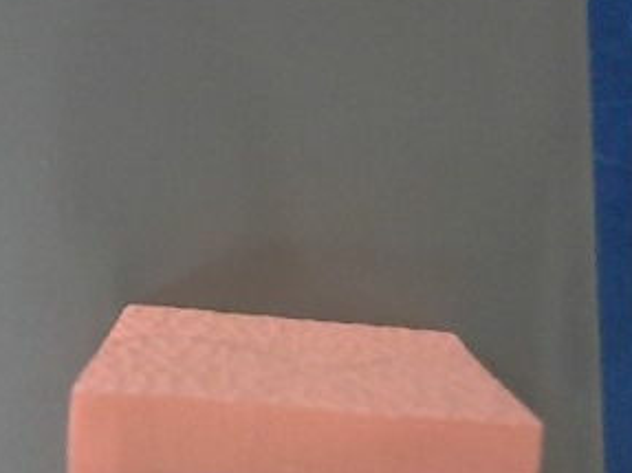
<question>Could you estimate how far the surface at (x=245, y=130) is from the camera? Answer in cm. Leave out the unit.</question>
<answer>18.2</answer>
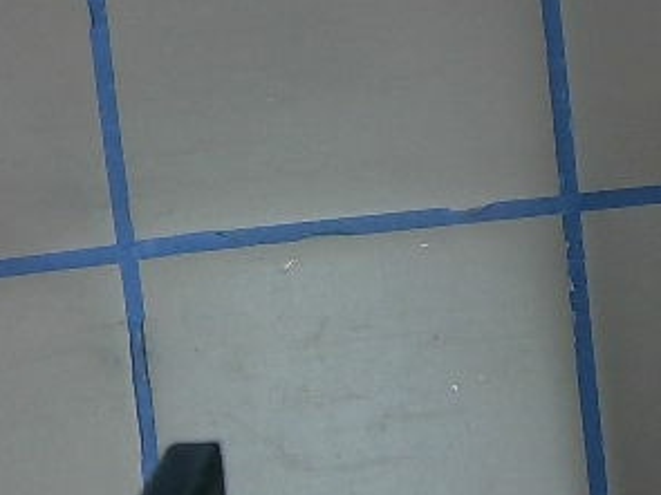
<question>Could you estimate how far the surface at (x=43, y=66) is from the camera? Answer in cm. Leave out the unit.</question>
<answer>58.2</answer>
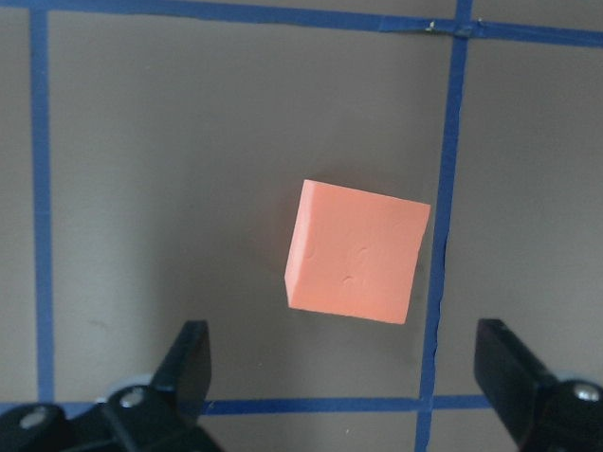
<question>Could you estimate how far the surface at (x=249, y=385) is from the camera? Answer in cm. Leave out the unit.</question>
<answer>28.2</answer>
